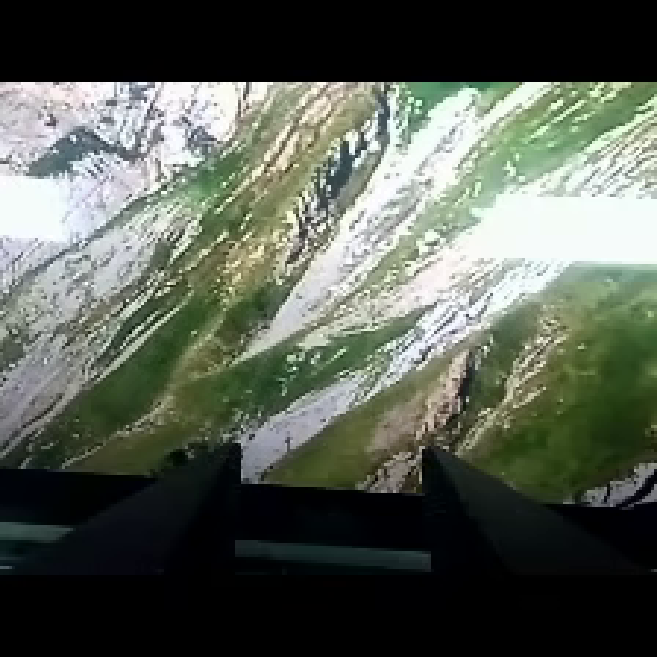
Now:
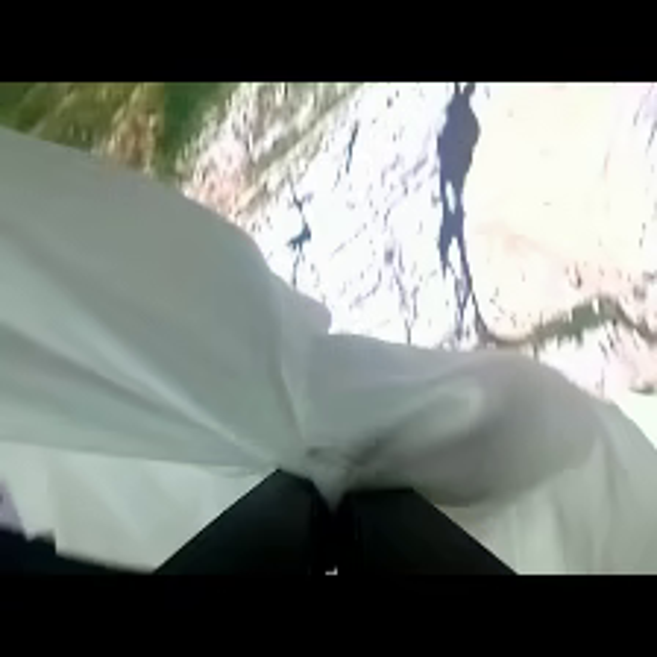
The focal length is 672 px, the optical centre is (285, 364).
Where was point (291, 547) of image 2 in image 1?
on the gripper
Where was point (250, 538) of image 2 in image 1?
on the gripper
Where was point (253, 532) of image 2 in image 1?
on the gripper
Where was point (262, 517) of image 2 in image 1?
on the gripper
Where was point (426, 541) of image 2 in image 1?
on the gripper
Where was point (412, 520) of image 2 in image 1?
on the gripper
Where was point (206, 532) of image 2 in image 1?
on the gripper
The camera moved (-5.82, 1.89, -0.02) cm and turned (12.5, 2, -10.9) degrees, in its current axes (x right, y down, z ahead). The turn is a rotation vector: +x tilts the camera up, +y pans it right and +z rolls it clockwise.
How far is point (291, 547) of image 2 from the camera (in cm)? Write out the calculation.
Same point in image 1: it moves with the camera, so can't triangulate
Estimated depth ≈ 11.2 cm
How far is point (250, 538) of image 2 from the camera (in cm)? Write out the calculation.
Same point in image 1: it moves with the camera, so can't triangulate
Estimated depth ≈ 11.1 cm
